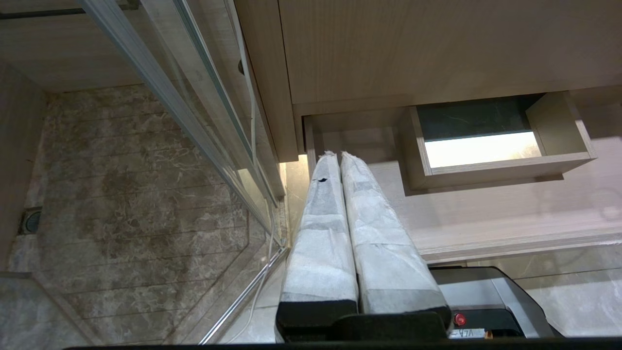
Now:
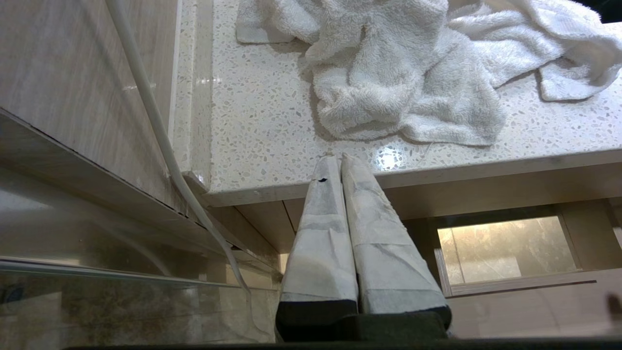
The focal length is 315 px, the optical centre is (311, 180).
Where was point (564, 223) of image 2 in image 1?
[538, 134]
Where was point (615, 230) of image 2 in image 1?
[577, 123]
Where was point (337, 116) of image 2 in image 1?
out of view
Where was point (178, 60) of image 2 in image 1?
out of view
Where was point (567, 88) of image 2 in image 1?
out of view
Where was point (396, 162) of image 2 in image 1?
out of view
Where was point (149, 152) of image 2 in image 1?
out of view
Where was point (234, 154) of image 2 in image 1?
out of view
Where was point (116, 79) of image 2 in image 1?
out of view
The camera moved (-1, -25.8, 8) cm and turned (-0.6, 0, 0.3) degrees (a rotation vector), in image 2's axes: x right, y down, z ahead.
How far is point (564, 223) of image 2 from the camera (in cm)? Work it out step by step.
Same point in image 1: (538, 134)
Lens distortion: small
Without the rotation = (538, 134) rotated by (0.6, 0, -0.3) degrees = (538, 129)
Disparity in y = 129 - 223 = -94 px
Pixels from centre = 129 - 180 = -51 px
Depth = (focal length * move down - pixels from centre * move ahead) / disparity = (315 * (-25.8) - (-51) * 8) / (-94) = (-8127 - (-408)) / (-94) = -7719 / (-94) = 82.1 cm
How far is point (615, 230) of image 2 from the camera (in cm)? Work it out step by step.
Same point in image 1: (577, 123)
Lens distortion: small
Without the rotation = (577, 123) rotated by (0.6, 0, -0.3) degrees = (577, 118)
Disparity in y = 118 - 230 = -112 px
Pixels from centre = 118 - 180 = -62 px
Depth = (focal length * move down - pixels from centre * move ahead) / disparity = (315 * (-25.8) - (-62) * 8) / (-112) = (-8127 - (-496)) / (-112) = -7631 / (-112) = 68.1 cm
